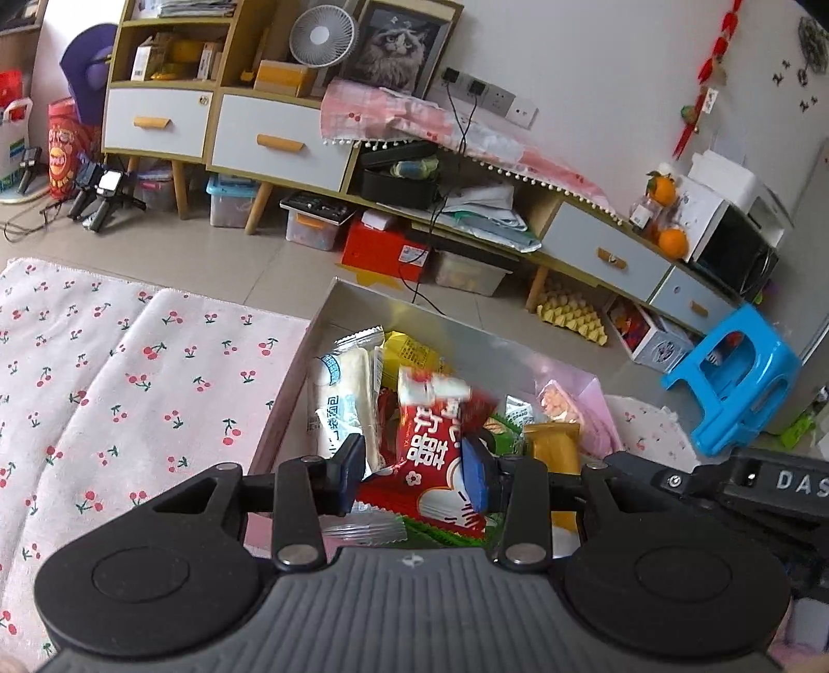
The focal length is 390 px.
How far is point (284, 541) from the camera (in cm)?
6.2
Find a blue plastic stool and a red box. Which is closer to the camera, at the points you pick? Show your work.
Blue plastic stool: at (741, 393), depth ≈ 87.3 cm
Red box: at (387, 253), depth ≈ 100.0 cm
Compare the depths: 87.3 < 100.0
Closer to the camera: blue plastic stool
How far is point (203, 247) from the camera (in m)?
0.88
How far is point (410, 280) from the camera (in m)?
1.05
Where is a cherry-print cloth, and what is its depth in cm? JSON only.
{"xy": [130, 389], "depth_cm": 20.0}
